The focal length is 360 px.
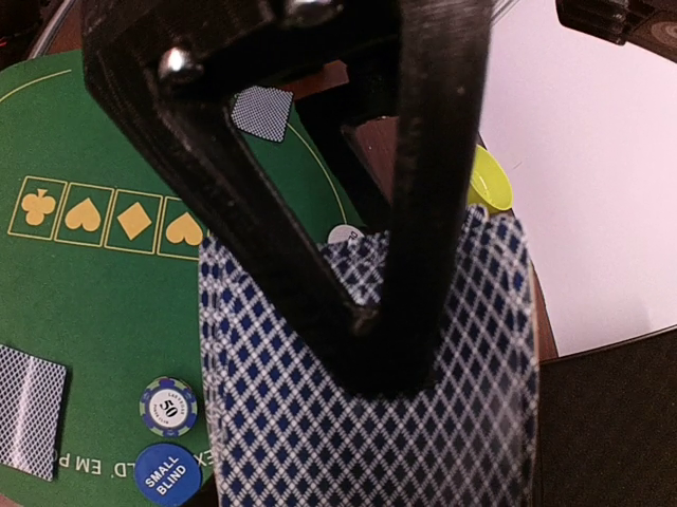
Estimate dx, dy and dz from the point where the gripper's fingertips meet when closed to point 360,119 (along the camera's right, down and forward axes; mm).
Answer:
(4, -98, 22)

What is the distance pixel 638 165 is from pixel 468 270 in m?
0.55

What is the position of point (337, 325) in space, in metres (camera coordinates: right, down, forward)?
(-0.001, 0.013, 0.063)

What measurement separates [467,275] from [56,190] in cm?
32.0

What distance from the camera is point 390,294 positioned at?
2.36 inches

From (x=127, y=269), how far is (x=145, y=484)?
162 mm

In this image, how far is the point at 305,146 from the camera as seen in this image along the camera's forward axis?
1.272 ft

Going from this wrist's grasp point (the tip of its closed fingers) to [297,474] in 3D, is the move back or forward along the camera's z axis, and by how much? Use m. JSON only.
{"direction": "back", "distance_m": 0.038}

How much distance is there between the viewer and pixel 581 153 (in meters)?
0.48

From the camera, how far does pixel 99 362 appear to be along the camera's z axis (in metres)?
0.21

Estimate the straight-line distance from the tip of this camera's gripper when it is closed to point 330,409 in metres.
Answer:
0.04

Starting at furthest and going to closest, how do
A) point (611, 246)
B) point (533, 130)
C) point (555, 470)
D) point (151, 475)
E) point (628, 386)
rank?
point (533, 130) > point (611, 246) > point (555, 470) > point (628, 386) > point (151, 475)

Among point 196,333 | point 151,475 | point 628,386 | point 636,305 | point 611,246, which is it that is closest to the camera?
point 151,475

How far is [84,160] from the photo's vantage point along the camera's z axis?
25.6 centimetres

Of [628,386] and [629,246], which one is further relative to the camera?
[629,246]

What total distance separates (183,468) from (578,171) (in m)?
0.63

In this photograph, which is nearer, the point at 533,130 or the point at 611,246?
the point at 611,246

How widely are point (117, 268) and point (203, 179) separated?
0.24 meters

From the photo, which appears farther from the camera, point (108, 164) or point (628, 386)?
point (628, 386)

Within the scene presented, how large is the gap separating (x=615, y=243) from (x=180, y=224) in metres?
0.56

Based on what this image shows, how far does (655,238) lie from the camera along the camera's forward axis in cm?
37.6

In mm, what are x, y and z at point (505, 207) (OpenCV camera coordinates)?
(230, -61, 474)

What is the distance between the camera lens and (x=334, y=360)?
61 mm

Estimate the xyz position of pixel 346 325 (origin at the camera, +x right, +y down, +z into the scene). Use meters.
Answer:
(0.001, 0.013, 0.063)

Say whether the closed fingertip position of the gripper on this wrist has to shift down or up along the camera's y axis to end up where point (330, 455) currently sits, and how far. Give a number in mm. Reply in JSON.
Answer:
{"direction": "up", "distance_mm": 19}

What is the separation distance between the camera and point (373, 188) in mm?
117

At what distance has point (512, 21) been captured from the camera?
56.2cm
